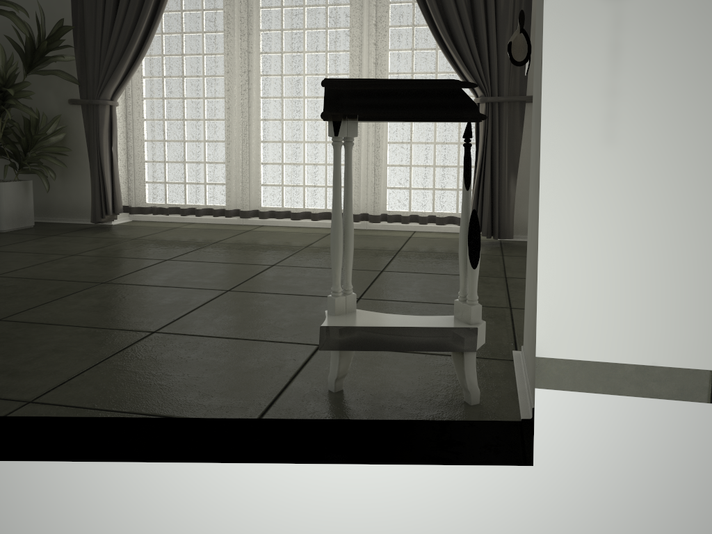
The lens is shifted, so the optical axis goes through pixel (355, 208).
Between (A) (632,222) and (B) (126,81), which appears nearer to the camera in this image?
(A) (632,222)

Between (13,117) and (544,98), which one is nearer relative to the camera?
(544,98)

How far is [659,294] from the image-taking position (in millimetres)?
1788

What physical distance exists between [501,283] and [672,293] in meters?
1.13

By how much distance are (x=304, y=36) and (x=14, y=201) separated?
2.42 m

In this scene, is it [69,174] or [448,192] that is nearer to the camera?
[448,192]

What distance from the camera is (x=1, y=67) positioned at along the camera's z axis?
4157 mm

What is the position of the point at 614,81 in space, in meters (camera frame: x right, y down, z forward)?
(0.74, -0.36, 1.75)

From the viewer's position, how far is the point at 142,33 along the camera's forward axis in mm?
4326

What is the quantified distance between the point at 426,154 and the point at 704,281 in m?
2.53

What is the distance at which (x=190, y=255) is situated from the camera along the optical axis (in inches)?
139

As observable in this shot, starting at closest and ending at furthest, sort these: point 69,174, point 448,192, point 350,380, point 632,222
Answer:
point 350,380 < point 632,222 < point 448,192 < point 69,174

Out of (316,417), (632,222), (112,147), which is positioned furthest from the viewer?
(112,147)

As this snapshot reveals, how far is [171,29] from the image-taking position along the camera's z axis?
4.50 metres

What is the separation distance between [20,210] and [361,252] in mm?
2645

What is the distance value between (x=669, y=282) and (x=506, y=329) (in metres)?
0.58

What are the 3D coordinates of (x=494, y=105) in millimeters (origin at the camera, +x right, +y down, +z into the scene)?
(877, -655, 3880)

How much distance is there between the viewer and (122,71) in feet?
14.3

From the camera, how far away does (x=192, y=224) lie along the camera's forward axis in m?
4.85

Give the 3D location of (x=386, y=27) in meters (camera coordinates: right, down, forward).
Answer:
(0.23, -1.33, 4.49)

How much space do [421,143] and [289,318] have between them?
2.27m

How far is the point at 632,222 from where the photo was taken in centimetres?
178

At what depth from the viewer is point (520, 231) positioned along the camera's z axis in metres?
4.19
